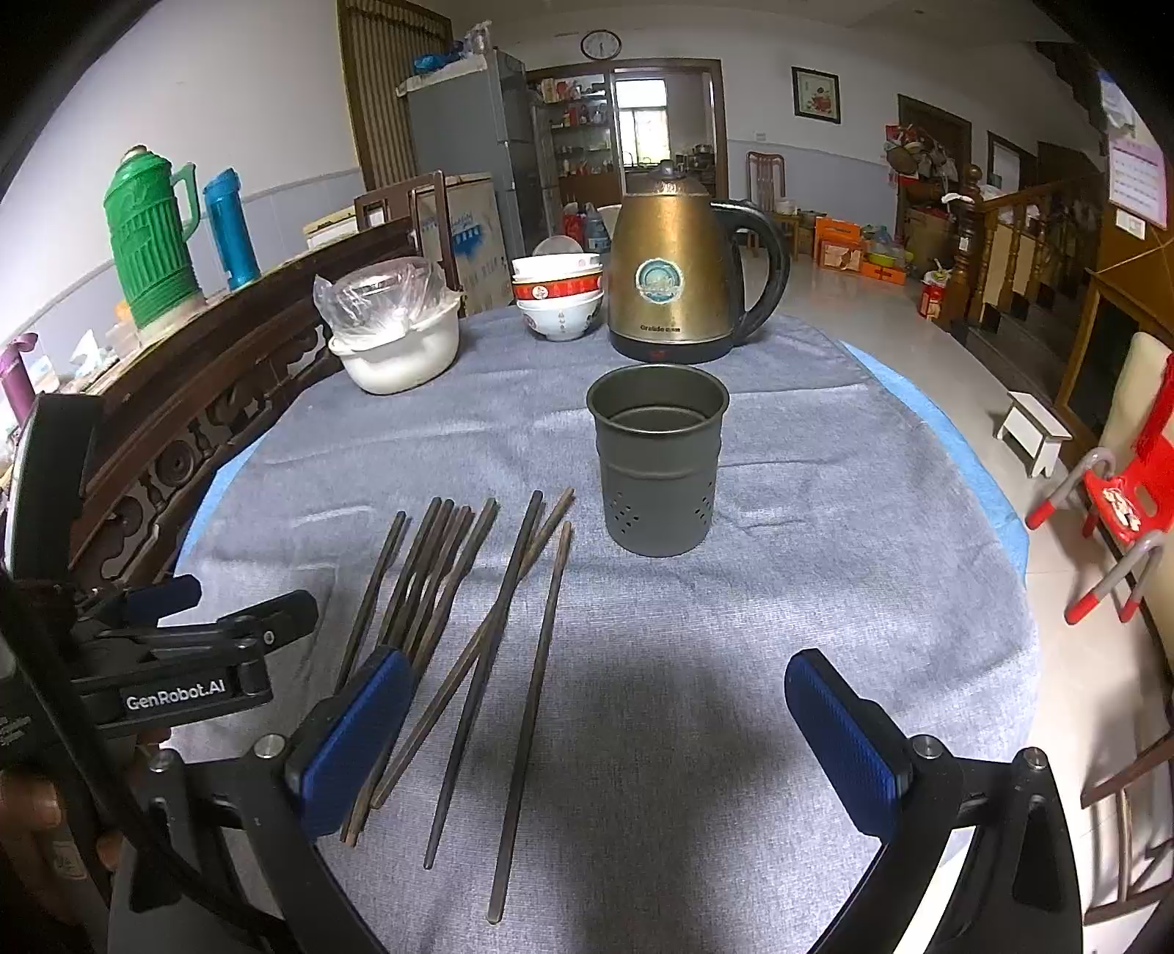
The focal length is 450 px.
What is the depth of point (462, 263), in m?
1.84
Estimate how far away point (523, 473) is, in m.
0.37
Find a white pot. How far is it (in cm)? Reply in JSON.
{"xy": [413, 359], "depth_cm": 48.9}
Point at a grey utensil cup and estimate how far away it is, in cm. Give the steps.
Location: (658, 415)
Opposite edges: (652, 364), (679, 553)
Size in the image = sqrt((679 - 652)**2 + (553 - 364)**2) = 191 px
True size ~ 12.4 cm
Distance from the camera = focal length * true size / size in the image = 450 * 12.4 / 191 = 29.2 cm
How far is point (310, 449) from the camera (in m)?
0.45
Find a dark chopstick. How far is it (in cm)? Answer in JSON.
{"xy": [511, 577], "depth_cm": 28.8}
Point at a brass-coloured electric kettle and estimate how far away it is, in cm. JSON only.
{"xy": [674, 266], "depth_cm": 41.7}
